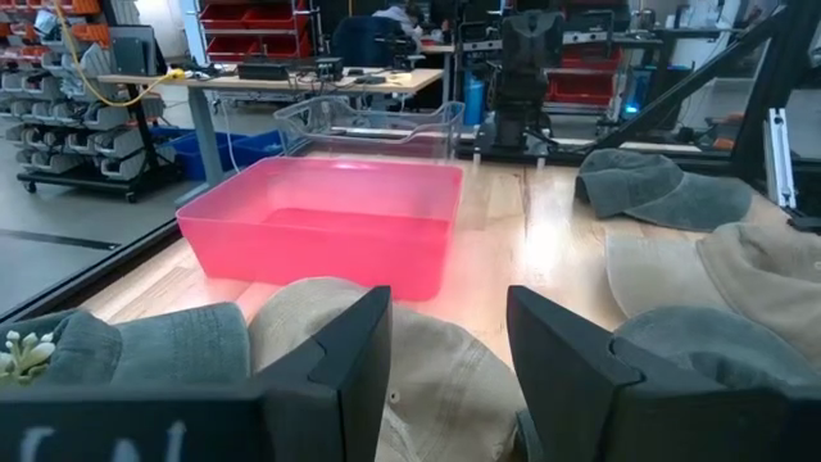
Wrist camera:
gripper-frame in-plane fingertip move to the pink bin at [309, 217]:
14.3 cm left, 10.3 cm down
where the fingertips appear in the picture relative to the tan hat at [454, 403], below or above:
above
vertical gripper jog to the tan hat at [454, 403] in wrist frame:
11.5 cm down
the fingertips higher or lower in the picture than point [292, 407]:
higher
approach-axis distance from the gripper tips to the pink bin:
40.4 cm
